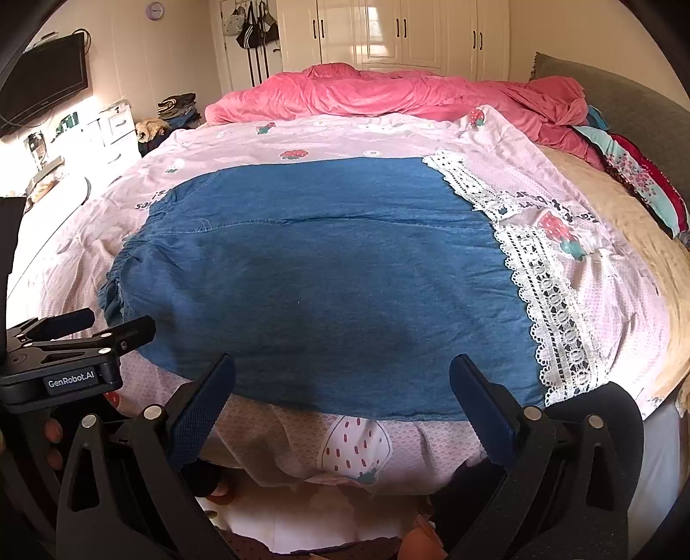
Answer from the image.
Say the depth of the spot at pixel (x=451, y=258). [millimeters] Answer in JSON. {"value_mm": 231}
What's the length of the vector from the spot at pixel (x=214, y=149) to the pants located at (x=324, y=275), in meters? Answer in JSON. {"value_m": 0.557}
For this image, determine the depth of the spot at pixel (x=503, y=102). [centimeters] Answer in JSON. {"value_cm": 70.8}
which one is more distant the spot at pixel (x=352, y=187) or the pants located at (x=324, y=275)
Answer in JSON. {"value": "spot at pixel (x=352, y=187)"}
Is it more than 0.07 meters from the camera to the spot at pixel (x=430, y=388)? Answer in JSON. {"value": true}
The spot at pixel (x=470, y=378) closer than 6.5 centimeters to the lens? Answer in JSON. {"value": false}
